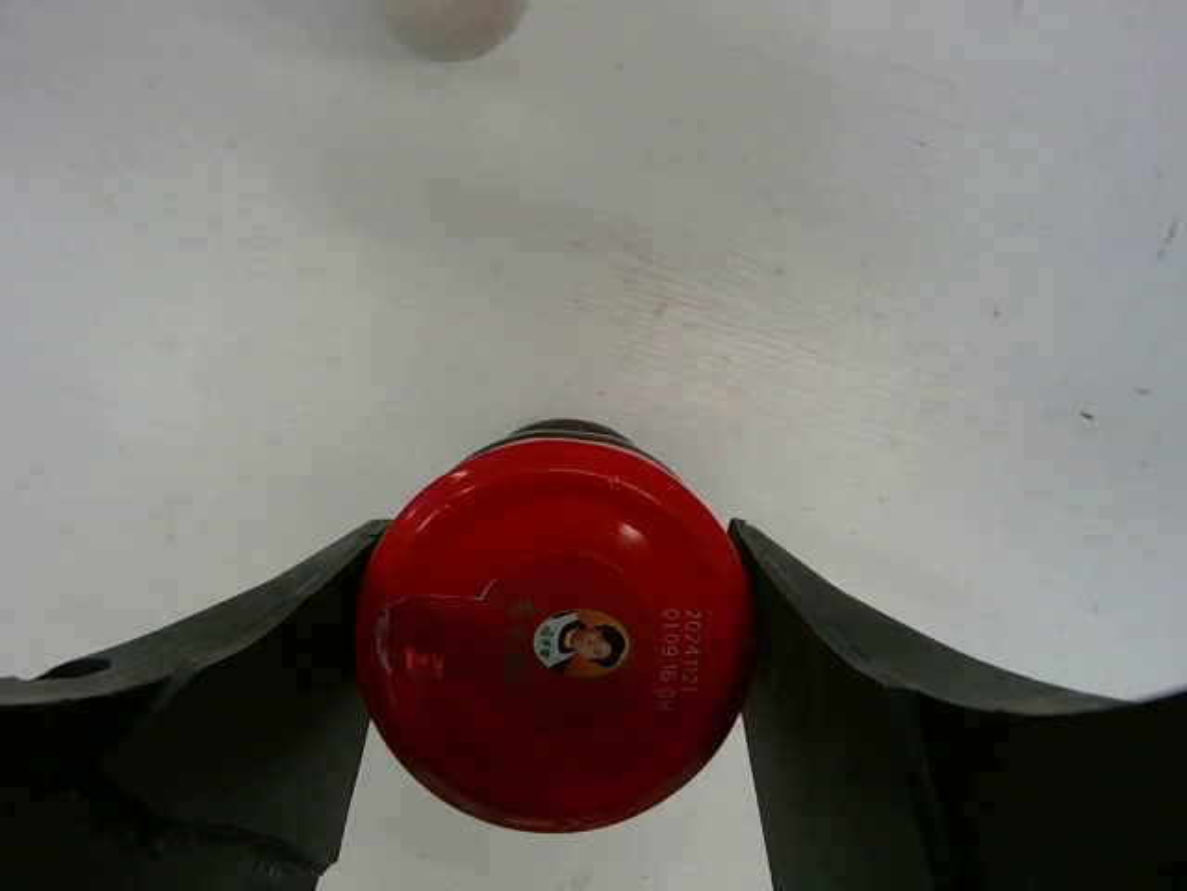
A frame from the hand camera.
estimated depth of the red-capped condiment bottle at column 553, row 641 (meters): 0.114
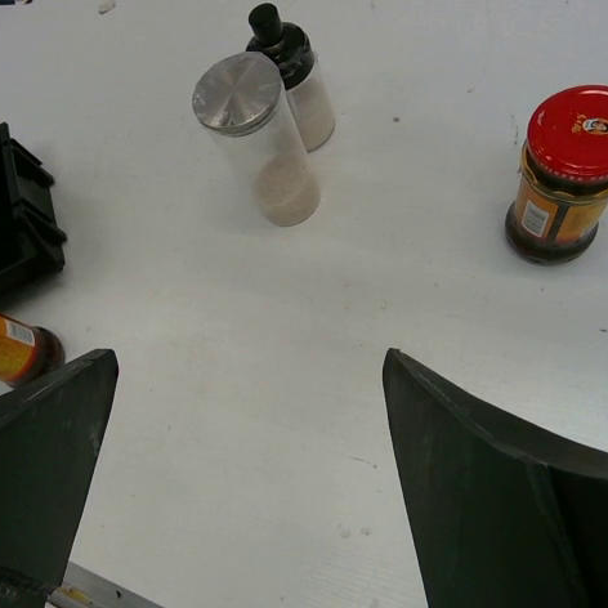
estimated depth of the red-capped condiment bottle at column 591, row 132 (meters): 0.296
